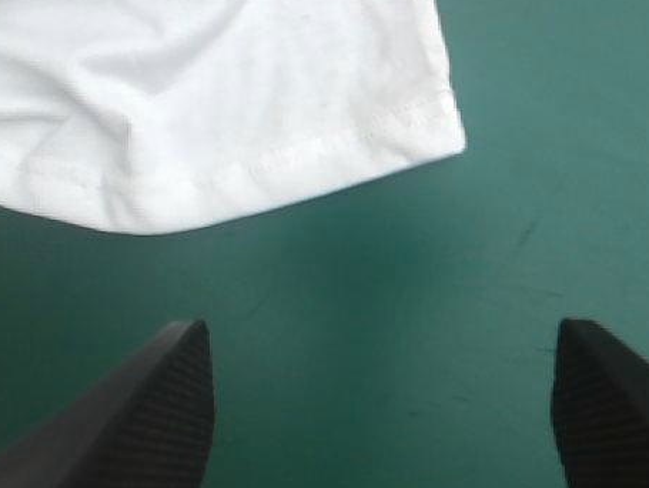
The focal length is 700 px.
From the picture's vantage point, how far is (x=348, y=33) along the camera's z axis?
9.98 inches

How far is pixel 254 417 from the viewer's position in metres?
0.274

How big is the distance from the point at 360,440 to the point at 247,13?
0.540ft

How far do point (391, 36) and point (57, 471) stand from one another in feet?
0.680

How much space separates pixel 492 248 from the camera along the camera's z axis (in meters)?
0.265

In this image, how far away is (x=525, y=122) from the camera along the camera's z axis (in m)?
0.259

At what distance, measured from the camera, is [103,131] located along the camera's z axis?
256mm

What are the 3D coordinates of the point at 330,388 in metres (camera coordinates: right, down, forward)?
(0.002, 0.054, 0.273)

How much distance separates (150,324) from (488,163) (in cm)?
14.0

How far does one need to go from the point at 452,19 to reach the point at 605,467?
19.4cm

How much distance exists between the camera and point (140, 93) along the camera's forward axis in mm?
253

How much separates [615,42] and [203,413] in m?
0.214

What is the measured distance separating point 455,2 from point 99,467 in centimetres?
22.0

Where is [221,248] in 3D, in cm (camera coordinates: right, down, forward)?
(-3.8, 0.2, 26.7)

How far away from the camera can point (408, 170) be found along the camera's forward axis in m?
0.262

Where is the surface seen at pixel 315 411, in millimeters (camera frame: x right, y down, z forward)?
(-3, 63, 274)

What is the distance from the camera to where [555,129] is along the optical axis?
0.851 feet

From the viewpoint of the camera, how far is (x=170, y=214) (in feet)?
0.855
